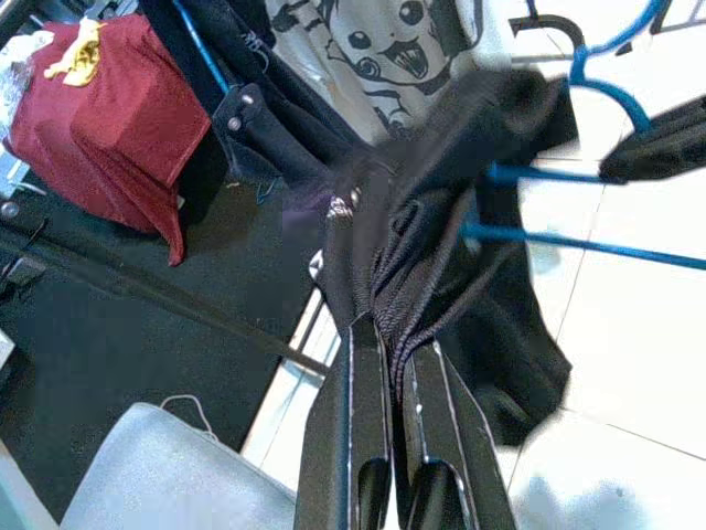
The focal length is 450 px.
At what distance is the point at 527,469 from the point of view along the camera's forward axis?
817mm

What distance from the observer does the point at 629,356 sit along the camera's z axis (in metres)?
0.813

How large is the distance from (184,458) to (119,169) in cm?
100.3

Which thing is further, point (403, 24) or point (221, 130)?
point (403, 24)

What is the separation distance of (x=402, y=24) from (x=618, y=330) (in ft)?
2.197

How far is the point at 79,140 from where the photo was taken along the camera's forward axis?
4.506 feet

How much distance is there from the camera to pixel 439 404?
0.246ft

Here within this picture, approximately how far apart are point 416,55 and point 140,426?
85.9cm

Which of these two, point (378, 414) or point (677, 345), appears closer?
point (378, 414)

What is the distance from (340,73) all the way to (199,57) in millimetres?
341

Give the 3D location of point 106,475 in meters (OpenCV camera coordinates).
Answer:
(-0.488, 0.422, 0.879)

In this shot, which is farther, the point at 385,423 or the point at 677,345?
the point at 677,345

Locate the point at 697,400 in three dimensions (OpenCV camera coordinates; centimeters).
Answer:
(57.5, 23.1, 73.7)

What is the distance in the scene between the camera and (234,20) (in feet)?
1.487

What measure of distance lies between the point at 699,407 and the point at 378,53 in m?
0.778

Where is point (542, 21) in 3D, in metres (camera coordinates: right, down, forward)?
(0.463, -0.589, 1.089)

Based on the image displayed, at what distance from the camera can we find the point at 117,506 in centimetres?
82.2

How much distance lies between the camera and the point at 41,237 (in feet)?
1.231

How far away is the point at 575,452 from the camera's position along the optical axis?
79.1cm

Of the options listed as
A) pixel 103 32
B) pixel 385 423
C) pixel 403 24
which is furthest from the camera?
pixel 103 32

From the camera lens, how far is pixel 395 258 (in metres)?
0.108

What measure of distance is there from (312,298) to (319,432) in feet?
3.923

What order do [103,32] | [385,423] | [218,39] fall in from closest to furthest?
[385,423] < [218,39] < [103,32]
